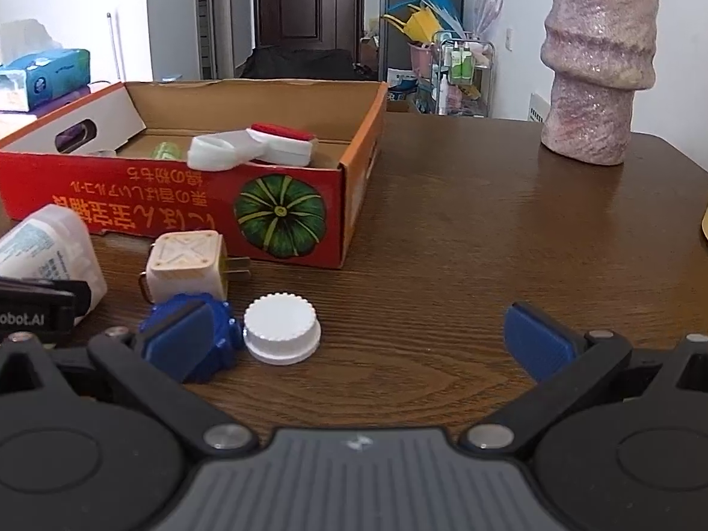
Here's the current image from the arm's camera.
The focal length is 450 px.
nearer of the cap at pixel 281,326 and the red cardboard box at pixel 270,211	the cap
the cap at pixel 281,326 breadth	38 mm
